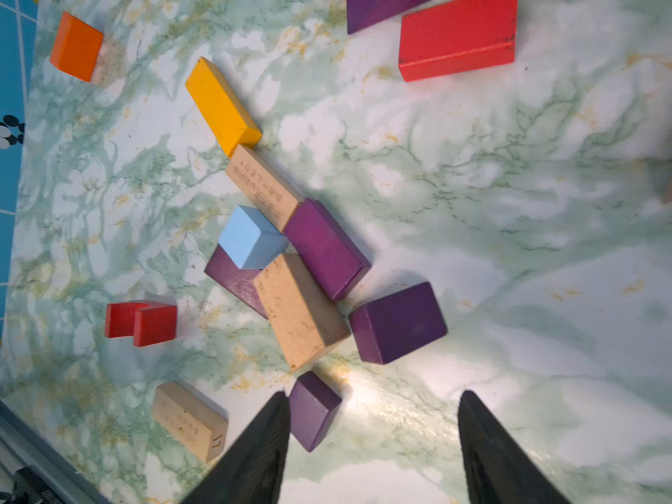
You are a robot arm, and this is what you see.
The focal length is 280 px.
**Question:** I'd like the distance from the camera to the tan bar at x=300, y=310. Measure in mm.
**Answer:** 163 mm

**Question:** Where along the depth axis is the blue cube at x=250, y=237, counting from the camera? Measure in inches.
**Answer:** 7.1 in

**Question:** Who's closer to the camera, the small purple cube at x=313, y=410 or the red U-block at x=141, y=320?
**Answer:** the small purple cube

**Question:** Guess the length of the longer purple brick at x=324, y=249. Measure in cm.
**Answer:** 6.1 cm

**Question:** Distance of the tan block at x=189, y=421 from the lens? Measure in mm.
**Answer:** 217 mm

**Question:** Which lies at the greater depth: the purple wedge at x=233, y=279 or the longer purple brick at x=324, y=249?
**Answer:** the purple wedge

